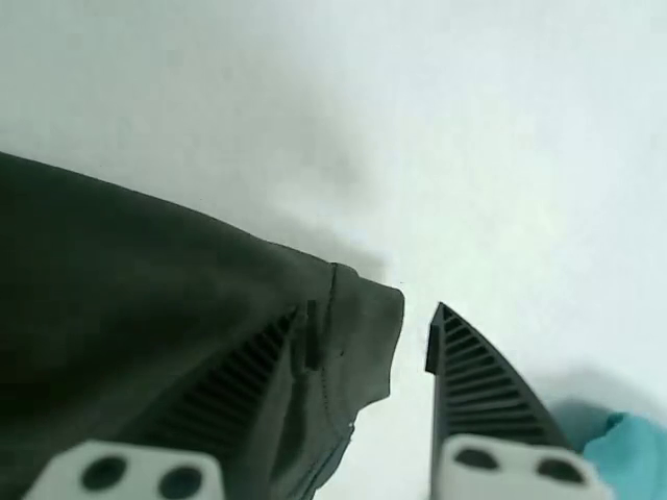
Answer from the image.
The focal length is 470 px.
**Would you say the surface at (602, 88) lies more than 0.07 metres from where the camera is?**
Yes.

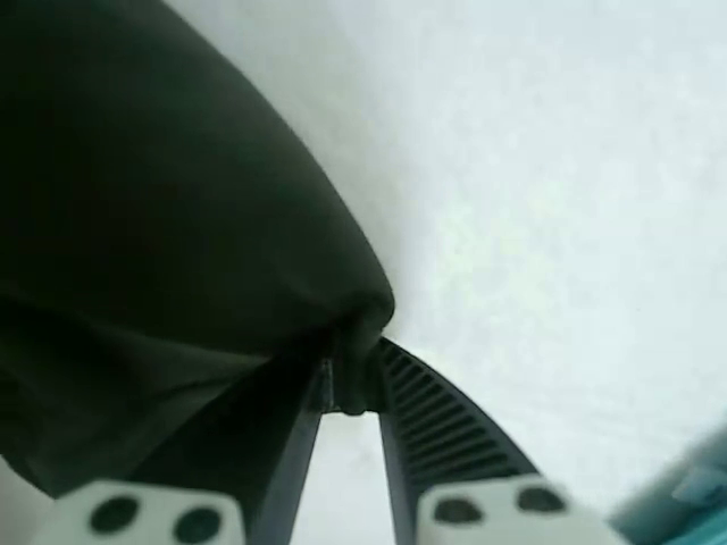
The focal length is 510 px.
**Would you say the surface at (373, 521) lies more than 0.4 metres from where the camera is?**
No.

